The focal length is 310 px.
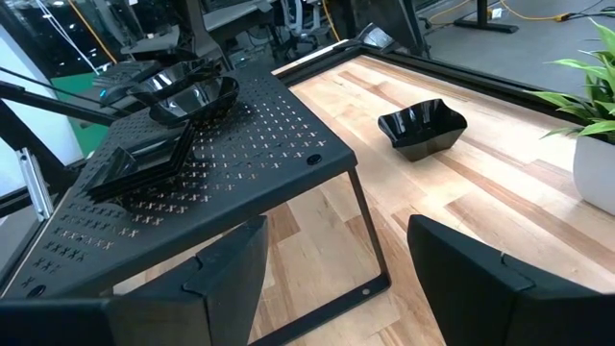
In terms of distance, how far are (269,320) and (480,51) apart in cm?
305.3

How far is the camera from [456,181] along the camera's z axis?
1.065 feet

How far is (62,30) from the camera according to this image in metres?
2.832

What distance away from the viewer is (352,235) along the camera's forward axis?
0.309m

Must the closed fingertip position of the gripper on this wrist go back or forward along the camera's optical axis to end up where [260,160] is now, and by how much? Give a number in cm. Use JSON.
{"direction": "forward", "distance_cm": 9.6}

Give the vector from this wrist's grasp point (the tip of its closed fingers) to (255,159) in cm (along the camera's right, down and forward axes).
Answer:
(-4.9, -2.8, 10.0)

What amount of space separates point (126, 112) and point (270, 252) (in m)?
0.790

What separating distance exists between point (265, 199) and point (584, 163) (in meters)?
0.247

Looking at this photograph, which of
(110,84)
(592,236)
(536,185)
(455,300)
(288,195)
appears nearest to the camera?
(455,300)

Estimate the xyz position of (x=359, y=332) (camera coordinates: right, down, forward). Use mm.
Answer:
(35, 119, 231)

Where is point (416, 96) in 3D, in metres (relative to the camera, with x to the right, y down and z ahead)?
(0.167, -0.123, 0.499)

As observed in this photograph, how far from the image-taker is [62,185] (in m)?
0.662

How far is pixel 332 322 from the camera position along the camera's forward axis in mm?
244

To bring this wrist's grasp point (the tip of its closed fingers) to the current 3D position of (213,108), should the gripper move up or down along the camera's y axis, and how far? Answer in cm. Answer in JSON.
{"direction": "up", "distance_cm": 7.6}

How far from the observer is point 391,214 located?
31.6cm

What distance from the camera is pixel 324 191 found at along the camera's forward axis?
14.87 inches

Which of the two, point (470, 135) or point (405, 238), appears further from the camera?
point (470, 135)

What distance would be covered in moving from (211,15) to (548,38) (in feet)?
8.697

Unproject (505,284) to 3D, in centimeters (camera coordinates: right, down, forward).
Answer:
(3.8, 2.2, 6.1)

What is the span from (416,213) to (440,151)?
4.13 inches

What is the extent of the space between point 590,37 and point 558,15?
61.0 cm

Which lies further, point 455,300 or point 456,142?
point 456,142

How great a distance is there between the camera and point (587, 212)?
251 mm

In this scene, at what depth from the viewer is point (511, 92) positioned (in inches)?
15.96

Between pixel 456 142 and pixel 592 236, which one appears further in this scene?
pixel 456 142

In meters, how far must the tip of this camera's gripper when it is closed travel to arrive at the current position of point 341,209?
0.237

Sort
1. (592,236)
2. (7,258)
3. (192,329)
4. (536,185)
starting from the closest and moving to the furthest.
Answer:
(192,329), (592,236), (536,185), (7,258)
